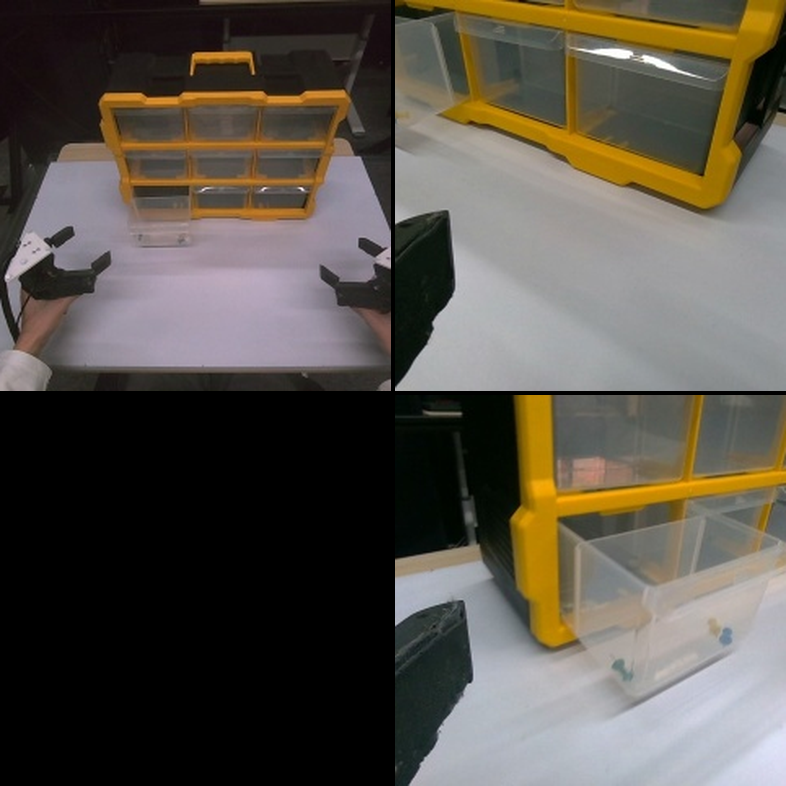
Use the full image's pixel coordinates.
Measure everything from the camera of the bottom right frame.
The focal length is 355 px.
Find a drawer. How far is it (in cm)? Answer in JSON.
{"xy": [674, 597], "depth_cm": 17.5}
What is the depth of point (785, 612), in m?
0.351
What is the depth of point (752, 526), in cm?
36.8
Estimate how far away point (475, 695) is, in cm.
24.1
